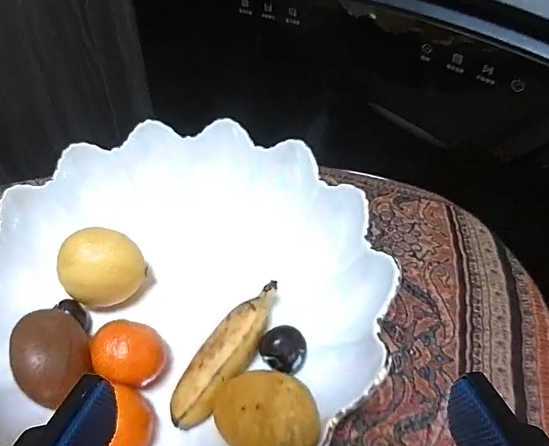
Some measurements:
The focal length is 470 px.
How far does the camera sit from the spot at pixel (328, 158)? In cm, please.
Roughly 52.1 centimeters.
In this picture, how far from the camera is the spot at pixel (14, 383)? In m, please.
Around 0.248 meters.
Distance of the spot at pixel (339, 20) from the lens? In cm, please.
Close to 39.5 centimeters.
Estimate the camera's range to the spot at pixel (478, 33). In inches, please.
I'd say 12.9 inches.
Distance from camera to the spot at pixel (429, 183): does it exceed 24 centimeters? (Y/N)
Y
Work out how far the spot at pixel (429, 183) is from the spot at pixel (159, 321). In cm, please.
Around 30.5 centimeters.
